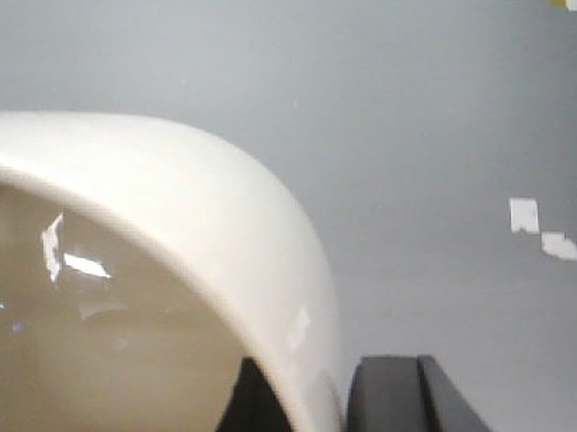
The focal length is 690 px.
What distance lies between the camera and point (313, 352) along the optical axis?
101mm

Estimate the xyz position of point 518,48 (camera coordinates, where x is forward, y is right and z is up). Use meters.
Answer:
(1.453, 0.489, 0.357)

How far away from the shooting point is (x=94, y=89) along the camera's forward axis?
5.032 ft

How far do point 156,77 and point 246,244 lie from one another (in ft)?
4.891

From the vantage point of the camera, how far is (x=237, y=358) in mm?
161

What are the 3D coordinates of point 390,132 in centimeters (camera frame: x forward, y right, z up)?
(136.5, 20.3, 16.6)

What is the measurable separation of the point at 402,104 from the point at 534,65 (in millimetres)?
293

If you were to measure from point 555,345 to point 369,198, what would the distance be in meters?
0.414

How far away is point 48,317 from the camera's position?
0.164m

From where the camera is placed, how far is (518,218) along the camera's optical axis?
121.3cm

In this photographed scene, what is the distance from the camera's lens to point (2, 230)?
0.512 feet

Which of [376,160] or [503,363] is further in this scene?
[376,160]

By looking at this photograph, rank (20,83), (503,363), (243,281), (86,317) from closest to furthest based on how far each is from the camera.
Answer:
(243,281), (86,317), (503,363), (20,83)

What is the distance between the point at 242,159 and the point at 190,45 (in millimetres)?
1505

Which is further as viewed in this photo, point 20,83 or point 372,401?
point 20,83

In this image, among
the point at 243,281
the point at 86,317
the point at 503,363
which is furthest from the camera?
the point at 503,363

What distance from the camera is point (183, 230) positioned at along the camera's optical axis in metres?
0.088

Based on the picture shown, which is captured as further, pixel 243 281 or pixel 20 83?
pixel 20 83

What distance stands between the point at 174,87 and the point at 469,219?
0.691 meters

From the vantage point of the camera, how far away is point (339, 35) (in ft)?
5.059

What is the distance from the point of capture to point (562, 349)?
1067 millimetres

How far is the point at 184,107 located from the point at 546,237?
76.9cm

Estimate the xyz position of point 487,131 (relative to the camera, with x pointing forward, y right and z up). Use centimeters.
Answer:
(133.4, 38.9, 16.6)
